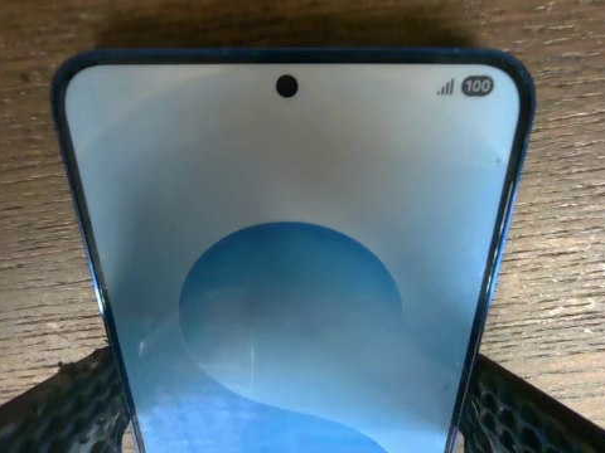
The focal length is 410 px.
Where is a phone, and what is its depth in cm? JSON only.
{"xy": [293, 176], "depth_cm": 6.6}
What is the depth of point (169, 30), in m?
0.07
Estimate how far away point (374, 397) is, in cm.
8.5
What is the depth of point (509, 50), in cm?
7.4
